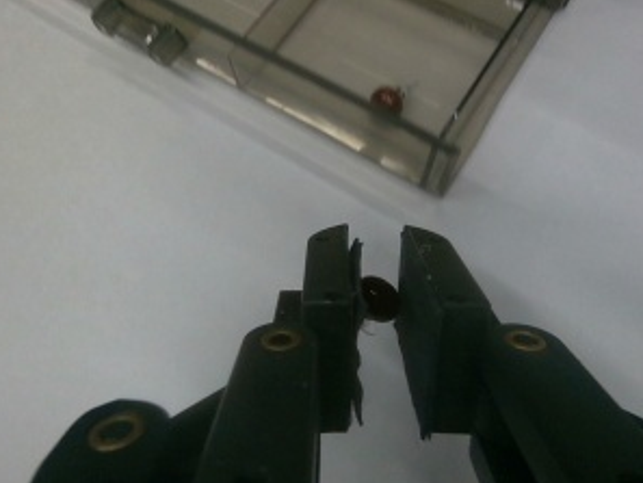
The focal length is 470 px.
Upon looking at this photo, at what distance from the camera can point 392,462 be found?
12.4cm

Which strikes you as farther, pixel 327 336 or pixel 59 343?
pixel 59 343

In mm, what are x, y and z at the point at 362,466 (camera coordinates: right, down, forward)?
(11, 60, 124)

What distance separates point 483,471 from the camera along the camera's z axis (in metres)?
0.07

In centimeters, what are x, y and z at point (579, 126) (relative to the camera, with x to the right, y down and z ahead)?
(8.6, -3.8, 15.5)

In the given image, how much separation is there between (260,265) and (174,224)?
0.03 meters

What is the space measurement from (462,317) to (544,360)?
13 mm

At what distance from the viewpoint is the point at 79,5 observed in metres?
0.19

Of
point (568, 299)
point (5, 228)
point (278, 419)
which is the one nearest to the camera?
point (278, 419)

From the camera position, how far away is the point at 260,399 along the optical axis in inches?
2.30

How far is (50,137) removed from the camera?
16.6 cm

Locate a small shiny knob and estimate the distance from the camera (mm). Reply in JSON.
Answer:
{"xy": [379, 299], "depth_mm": 93}

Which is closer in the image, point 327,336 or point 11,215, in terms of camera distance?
point 327,336

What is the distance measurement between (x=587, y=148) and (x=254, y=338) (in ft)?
0.44

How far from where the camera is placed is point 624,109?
15.5 cm

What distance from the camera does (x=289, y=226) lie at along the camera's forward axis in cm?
14.9

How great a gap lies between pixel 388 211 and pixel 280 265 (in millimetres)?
38

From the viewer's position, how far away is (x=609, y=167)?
14.9cm
